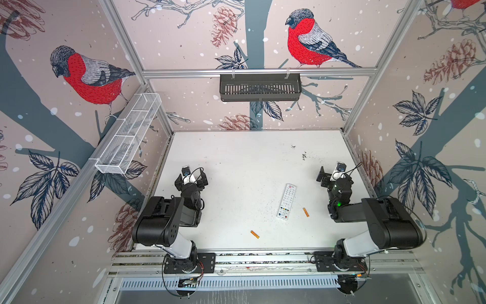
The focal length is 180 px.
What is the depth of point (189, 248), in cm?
64.6
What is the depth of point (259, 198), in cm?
93.4
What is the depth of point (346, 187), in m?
0.699
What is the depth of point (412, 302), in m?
0.683
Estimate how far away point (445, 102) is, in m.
0.610
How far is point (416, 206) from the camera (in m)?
0.737
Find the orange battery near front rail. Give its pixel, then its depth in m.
(251, 231), 0.828 m
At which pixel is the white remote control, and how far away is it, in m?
(284, 211), 0.870 m
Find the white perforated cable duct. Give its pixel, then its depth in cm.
(324, 282), 70.3 cm
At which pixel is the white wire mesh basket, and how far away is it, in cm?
(118, 155), 72.8 cm
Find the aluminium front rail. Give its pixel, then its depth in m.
(123, 263), 0.772 m
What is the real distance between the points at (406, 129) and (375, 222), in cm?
51.7
